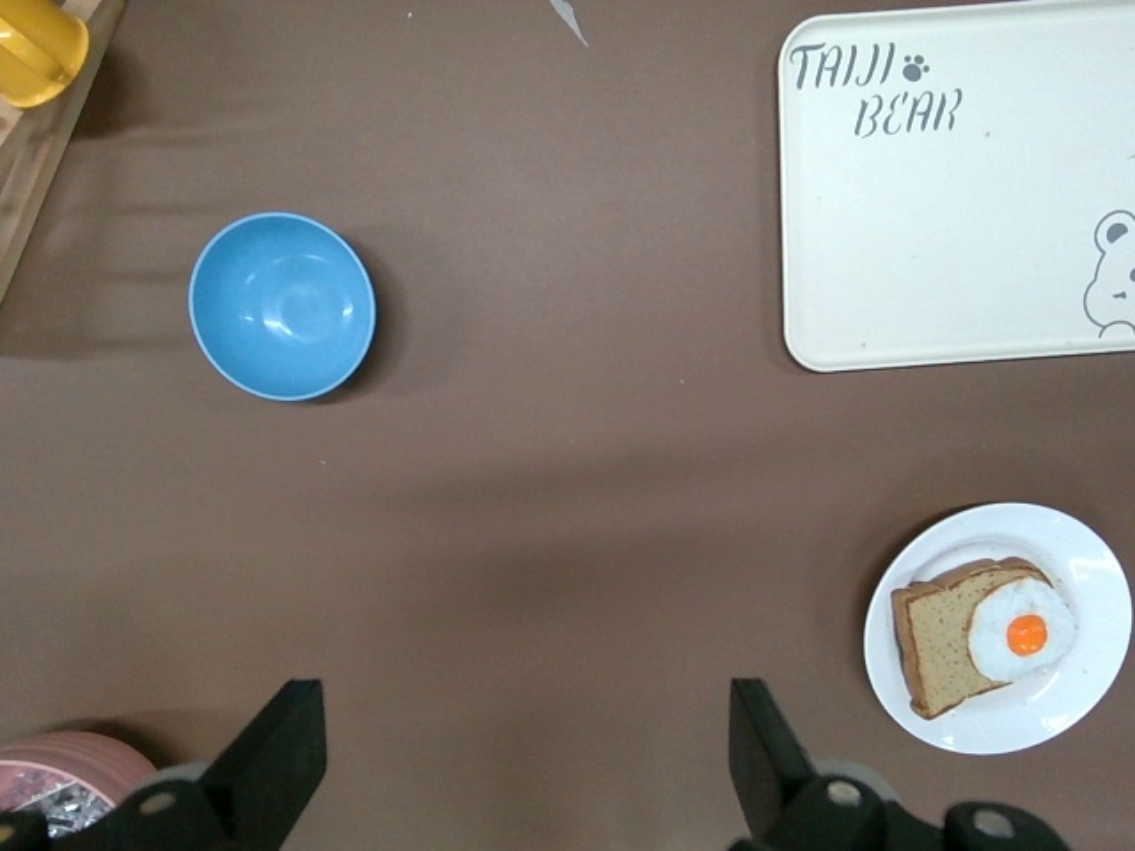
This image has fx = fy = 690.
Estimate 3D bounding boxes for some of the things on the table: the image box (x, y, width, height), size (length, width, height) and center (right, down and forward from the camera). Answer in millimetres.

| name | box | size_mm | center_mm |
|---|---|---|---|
| blue bowl | [188, 213, 190, 188] | [133, 126, 45] | [-210, -89, 524] |

